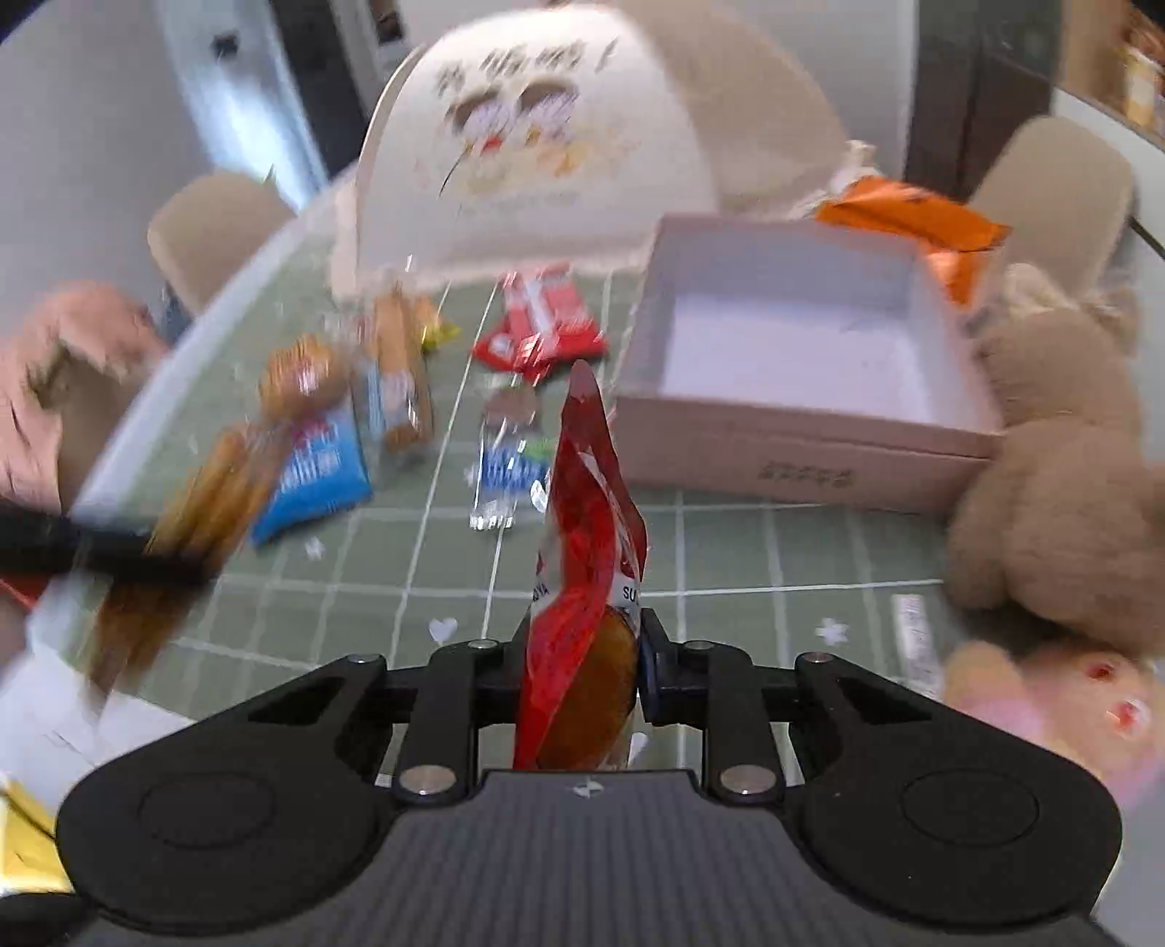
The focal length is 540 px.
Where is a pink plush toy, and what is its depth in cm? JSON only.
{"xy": [1029, 698], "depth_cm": 13.8}
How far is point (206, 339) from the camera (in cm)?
49.8
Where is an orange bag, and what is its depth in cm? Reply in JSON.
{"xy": [960, 241], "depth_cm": 29.4}
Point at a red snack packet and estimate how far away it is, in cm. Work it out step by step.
Location: (547, 327)
Endpoints: (472, 350), (584, 303)
Size in the image = √((584 − 472)² + (350 − 303)²) = 121 px
Physical size ≈ 8.7 cm
Depth = focal length × physical size ÷ size in the image = 540 × 8.7 ÷ 121 = 38.8 cm
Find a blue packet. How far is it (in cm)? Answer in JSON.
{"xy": [325, 478], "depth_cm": 30.7}
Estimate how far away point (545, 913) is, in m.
0.037
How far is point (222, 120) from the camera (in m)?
1.727
